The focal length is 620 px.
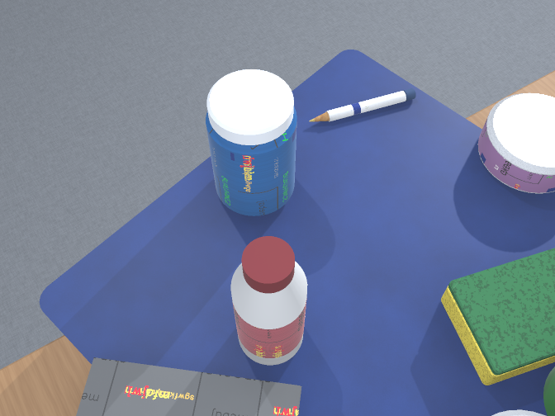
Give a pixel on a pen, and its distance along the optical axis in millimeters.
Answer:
[366, 106], 550 millimeters

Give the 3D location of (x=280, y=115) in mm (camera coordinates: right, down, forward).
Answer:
(2, -62, 416)

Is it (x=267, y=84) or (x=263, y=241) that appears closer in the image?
(x=263, y=241)

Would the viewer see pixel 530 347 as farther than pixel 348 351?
No

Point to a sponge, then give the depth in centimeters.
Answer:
(529, 310), 42.4 centimeters

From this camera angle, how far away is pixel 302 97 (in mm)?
567

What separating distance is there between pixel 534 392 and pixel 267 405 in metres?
0.184

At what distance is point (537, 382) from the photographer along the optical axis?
1.405 ft

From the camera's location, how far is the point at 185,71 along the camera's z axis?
1499 mm

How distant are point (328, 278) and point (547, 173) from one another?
0.190 meters

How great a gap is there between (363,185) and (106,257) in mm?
214

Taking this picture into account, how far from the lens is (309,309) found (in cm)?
45.7

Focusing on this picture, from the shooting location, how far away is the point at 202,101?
144.7 centimetres

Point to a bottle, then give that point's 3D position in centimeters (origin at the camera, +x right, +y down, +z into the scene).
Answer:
(269,301), at (-0.5, 5.4, 35.8)

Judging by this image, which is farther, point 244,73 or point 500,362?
point 244,73

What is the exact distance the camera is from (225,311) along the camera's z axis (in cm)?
45.7

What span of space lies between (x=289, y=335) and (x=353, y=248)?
0.113 metres

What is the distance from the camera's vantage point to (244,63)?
1.513 meters

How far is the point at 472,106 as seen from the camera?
4.719 feet

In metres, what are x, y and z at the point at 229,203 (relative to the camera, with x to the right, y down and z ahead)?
(-0.038, -0.004, 0.490)

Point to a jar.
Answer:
(252,141)
